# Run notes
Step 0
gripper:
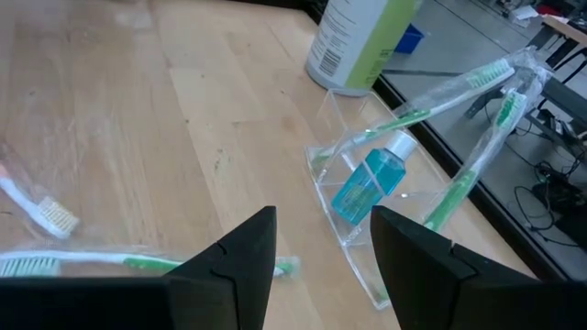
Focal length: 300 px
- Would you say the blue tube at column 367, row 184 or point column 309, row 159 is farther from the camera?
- Point column 309, row 159.
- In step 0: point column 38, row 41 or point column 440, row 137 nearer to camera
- Point column 38, row 41.
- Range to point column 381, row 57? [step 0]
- 39.4 cm.
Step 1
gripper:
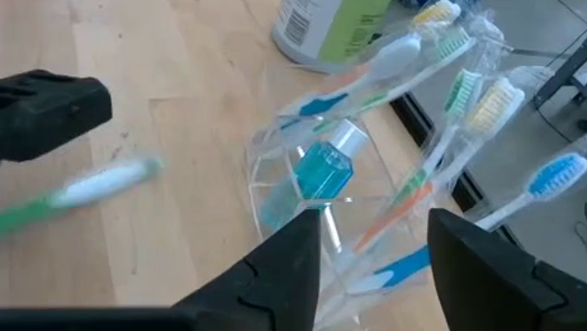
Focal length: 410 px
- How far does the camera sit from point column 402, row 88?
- 27.6 cm.
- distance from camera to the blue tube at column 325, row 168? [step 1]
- 27.6 cm.
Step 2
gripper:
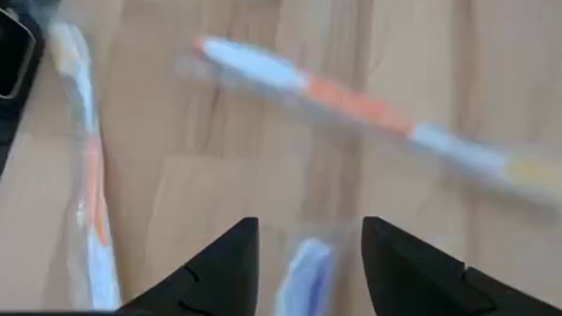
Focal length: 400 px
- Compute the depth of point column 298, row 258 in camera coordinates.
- 16.5 cm.
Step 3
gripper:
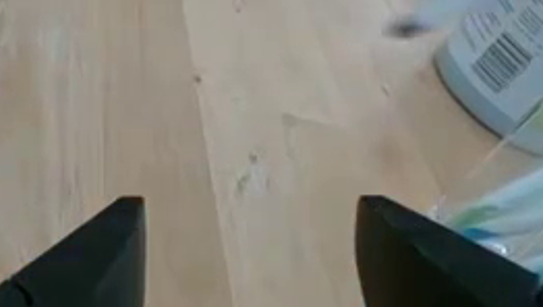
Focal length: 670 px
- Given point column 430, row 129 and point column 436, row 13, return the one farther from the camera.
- Point column 436, row 13.
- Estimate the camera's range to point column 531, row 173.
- 30.8 cm.
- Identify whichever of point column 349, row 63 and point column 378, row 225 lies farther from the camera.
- Point column 349, row 63.
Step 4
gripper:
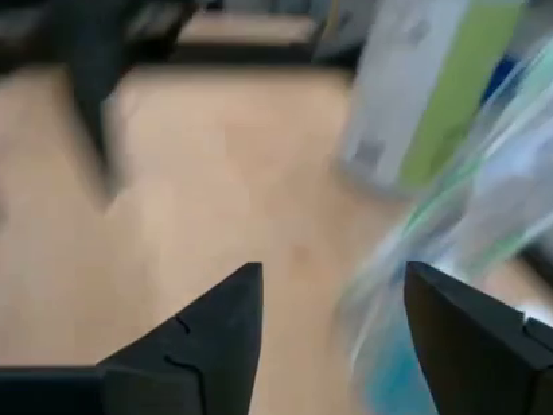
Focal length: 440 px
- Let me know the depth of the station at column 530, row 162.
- 21.2 cm.
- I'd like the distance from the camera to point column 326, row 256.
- 33.9 cm.
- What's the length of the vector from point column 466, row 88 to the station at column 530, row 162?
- 14.4 cm.
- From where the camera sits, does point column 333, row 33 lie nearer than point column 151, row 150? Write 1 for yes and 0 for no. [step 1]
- 0
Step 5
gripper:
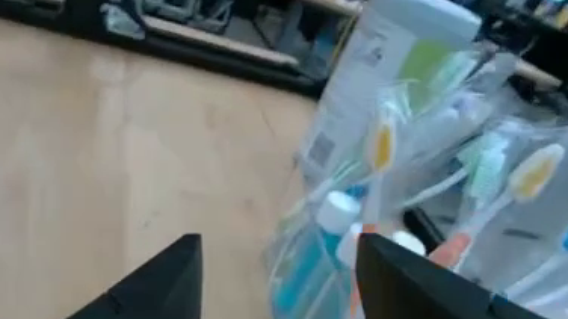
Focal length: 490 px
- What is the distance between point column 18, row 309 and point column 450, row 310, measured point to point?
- 27.1 cm.
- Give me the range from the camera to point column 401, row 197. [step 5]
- 35.7 cm.
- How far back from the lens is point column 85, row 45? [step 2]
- 22.2 cm.
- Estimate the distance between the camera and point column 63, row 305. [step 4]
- 27.2 cm.
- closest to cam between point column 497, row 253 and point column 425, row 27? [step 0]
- Point column 497, row 253.
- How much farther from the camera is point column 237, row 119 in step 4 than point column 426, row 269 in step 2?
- 40.1 cm.
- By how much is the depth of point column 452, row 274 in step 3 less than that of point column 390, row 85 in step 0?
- 38.2 cm.
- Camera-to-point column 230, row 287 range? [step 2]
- 6.7 cm.
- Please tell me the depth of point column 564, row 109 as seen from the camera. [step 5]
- 529.2 cm.
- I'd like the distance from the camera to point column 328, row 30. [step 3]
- 43.0 cm.
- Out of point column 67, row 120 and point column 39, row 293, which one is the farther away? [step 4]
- Point column 67, row 120.
